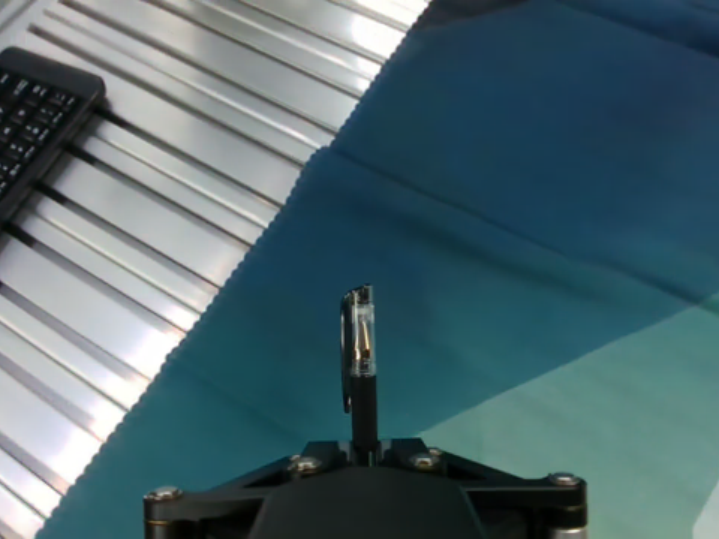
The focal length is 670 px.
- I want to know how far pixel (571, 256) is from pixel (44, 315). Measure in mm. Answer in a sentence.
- I get 381 millimeters.
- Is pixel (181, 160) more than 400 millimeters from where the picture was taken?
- Yes.
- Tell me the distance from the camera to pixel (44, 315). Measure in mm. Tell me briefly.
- Close to 495 millimeters.
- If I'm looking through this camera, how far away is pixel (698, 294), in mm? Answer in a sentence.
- Its depth is about 456 millimeters.
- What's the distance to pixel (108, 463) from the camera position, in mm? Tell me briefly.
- Roughly 439 millimeters.
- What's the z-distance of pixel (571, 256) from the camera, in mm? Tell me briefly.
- Depth: 476 millimeters.
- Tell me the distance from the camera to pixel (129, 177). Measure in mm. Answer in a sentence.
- It's roughly 544 millimeters from the lens.
